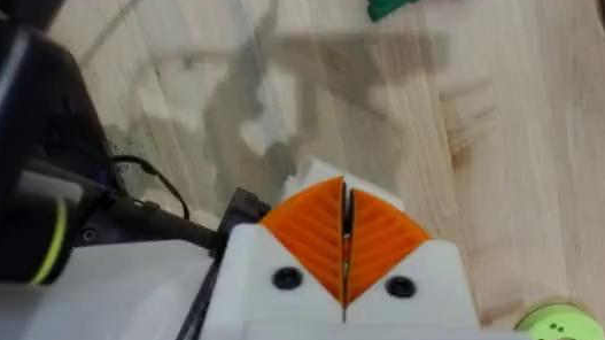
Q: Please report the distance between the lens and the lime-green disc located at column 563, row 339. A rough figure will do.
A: 40 centimeters
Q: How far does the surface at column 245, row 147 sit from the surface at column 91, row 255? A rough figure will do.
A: 22 centimeters
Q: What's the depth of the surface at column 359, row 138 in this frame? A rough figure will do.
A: 37 centimeters
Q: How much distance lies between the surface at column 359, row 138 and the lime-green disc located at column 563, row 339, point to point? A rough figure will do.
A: 29 centimeters
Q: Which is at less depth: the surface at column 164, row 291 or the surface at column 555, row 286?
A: the surface at column 164, row 291
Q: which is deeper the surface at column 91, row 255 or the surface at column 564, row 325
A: the surface at column 564, row 325
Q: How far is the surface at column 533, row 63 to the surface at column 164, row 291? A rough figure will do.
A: 34 centimeters
